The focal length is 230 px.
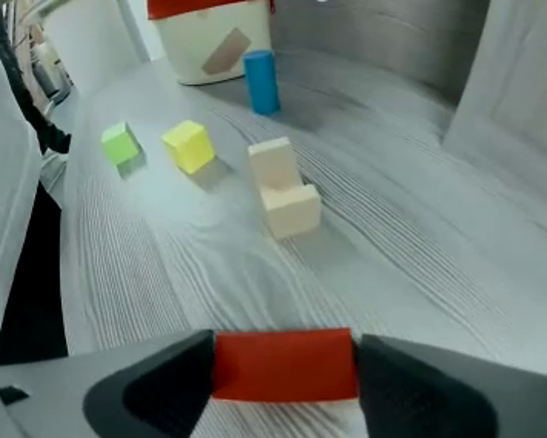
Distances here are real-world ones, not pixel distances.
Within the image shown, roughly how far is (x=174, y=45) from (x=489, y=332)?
1.483ft

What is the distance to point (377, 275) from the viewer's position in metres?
0.119

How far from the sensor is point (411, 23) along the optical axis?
0.708 ft

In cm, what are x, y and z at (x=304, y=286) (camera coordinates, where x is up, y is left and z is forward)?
(-3.7, -1.7, 12.3)

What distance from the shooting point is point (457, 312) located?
98mm

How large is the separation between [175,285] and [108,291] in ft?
0.176

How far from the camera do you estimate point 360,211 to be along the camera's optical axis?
147mm

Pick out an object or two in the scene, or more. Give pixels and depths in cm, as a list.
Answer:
- beige block [285,197]: 12.9 cm
- red block [285,369]: 9.1 cm

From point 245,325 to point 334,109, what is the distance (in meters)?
0.222

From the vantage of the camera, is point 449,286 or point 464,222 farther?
point 464,222

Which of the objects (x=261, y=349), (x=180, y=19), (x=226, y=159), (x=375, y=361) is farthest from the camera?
(x=180, y=19)

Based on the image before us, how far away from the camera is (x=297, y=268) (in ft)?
0.427

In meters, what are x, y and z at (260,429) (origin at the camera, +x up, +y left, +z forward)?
(-0.096, 0.007, 0.085)

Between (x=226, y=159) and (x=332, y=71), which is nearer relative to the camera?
(x=226, y=159)

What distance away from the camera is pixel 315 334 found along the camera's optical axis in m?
0.097

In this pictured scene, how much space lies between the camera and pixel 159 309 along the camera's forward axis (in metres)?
0.126

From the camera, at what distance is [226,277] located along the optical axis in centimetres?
13.3

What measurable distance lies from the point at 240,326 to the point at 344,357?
5.5cm
